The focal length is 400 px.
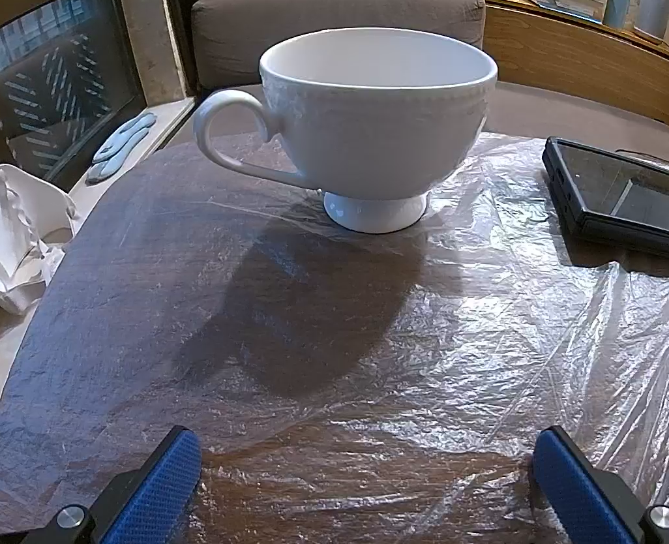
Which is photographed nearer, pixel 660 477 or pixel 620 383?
pixel 660 477

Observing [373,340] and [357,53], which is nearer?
[373,340]

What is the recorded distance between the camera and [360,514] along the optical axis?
0.089 m

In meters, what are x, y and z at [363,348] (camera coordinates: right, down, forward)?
(0.009, 0.024, 0.124)

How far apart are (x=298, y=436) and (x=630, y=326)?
128 mm

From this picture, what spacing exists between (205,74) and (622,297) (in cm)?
141.9

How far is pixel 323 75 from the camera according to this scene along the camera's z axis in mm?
155

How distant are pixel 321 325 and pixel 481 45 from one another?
128.7 cm

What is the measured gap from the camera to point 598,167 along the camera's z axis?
0.167 metres

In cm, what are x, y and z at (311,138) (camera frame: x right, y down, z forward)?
(-0.8, -4.1, 11.9)

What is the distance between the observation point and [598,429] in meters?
0.098

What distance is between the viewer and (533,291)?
136 millimetres

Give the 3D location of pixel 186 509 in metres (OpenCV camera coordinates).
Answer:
(-0.043, 0.063, 0.091)

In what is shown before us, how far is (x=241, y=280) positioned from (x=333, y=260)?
3.5 cm

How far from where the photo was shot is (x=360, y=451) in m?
0.101

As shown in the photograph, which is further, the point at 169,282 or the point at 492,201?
the point at 492,201

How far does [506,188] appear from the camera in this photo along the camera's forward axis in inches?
7.08

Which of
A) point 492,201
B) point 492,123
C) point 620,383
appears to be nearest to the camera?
point 620,383

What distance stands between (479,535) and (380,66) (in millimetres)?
175

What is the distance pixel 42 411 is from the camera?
11.2 cm

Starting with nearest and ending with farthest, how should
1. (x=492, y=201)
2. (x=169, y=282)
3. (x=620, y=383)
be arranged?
(x=620, y=383), (x=169, y=282), (x=492, y=201)

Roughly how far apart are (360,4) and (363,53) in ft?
3.674

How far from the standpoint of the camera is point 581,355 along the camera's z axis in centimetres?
11.6
